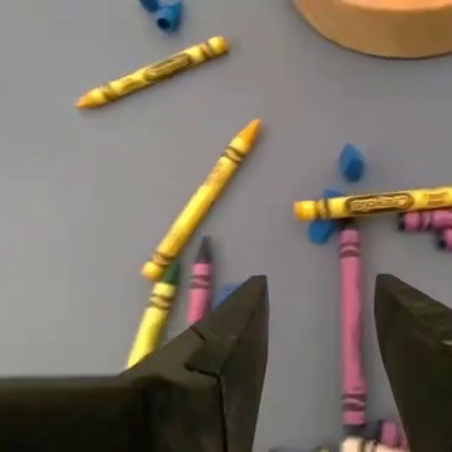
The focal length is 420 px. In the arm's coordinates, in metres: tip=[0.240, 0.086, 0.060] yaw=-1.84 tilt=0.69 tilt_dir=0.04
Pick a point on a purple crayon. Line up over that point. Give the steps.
Purple crayon: pixel (350, 315)
Spot straight below the gripper: (352, 315)
Gap right in the picture ≈ -0.001 m
Gap up in the picture ≈ 0.000 m
Picture right, in the arm's axes = (cos(yaw), sin(yaw)) = (cos(-1.84), sin(-1.84)) = (-0.266, -0.964)
Picture up, in the arm's axes = (-sin(yaw), cos(yaw)) = (0.964, -0.266)
Move = gap right * picture right + gap up * picture up = -0.001 * (-0.266, -0.964) + 0.000 * (0.964, -0.266) = (0.000, 0.001) m
New position = tip + move = (0.240, 0.086) + (0.000, 0.001) = (0.240, 0.087) m
Distance to move = sqrt(0.000^2 + 0.001^2) = 0.001 m
Lined up before the move (within 0.02 m)? 0.001 < 0.02, so yes
